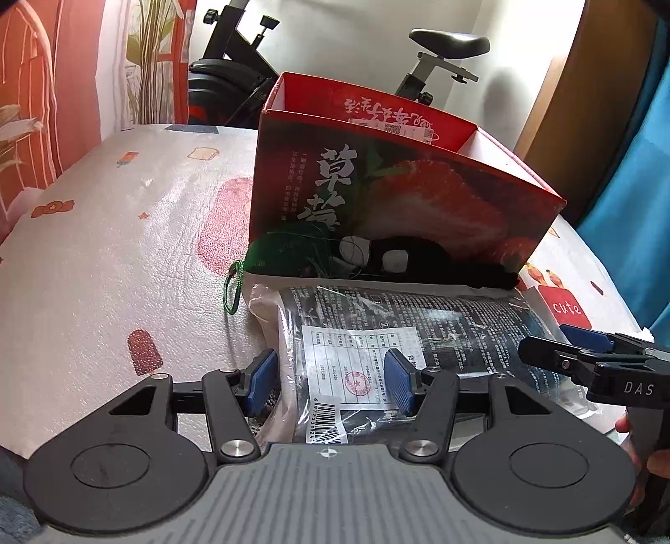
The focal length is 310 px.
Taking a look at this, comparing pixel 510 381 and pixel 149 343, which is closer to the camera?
pixel 510 381

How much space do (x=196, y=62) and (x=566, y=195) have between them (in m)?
1.144

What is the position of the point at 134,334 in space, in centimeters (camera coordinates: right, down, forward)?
(-14.0, 3.7, 19.0)

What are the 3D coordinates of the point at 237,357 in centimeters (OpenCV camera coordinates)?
(-6.3, 5.1, 20.2)

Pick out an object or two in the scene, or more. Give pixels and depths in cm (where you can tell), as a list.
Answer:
- red strawberry box (398, 197): 24.6 cm
- printed table cover (126, 251): 24.0 cm
- blue cloth (628, 209)
- plastic-wrapped dark package (398, 335): 16.3 cm
- patterned red curtain (42, 105)

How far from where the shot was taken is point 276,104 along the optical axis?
0.848ft

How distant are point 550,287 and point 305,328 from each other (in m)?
0.391

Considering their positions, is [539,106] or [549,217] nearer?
[549,217]

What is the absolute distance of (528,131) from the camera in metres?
0.607

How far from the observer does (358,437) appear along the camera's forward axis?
5.54 inches

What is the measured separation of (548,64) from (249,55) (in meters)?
0.821

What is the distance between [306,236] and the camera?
0.232 metres

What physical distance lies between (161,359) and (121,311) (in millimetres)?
56

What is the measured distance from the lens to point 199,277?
9.54 inches

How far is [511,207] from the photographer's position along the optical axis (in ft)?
0.836

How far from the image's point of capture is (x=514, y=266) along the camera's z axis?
31.3 centimetres

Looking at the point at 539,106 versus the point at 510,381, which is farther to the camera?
the point at 539,106

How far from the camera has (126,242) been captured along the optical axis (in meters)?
0.247
